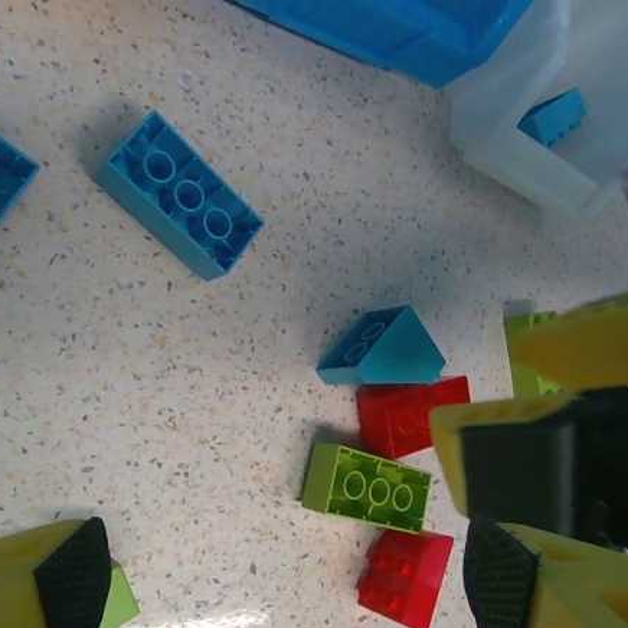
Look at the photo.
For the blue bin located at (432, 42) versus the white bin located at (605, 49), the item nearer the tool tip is the blue bin.
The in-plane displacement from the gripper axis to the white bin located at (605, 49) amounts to 0.213 metres to the right and 0.080 metres up.
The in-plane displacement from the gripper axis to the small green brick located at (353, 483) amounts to 0.031 metres to the right and 0.107 metres down.
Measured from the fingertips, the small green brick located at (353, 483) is 0.180 metres away.
